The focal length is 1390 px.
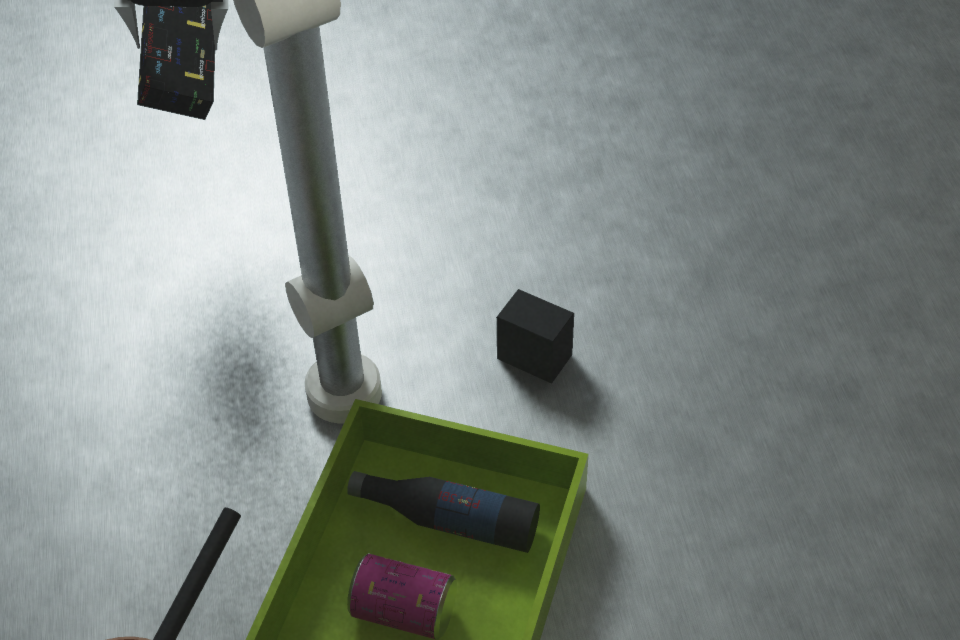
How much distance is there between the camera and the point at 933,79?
2.223 meters

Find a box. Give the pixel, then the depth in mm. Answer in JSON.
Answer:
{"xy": [535, 335], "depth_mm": 1780}

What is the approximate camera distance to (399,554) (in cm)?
166.7

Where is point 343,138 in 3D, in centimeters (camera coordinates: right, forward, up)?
(-21.3, 216.0, 28.3)

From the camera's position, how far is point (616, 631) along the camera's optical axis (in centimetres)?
159.8

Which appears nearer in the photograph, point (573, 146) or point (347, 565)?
point (347, 565)

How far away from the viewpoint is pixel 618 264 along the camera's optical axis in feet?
6.475

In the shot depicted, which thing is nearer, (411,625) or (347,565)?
(411,625)

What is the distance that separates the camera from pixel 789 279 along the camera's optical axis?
1948 mm

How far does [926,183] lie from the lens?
2.068 meters

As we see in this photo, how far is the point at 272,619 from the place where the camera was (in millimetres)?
1565

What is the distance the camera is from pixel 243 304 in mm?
1939

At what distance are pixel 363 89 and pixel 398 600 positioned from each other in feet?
3.195

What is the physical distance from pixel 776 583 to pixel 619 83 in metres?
0.923

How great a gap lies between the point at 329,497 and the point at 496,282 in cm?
43.6

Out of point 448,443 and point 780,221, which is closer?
point 448,443

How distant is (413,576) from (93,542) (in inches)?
16.40

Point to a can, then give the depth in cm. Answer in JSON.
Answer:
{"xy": [402, 596], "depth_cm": 155.1}

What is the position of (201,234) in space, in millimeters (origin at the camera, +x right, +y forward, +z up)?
(-408, 2030, 125)
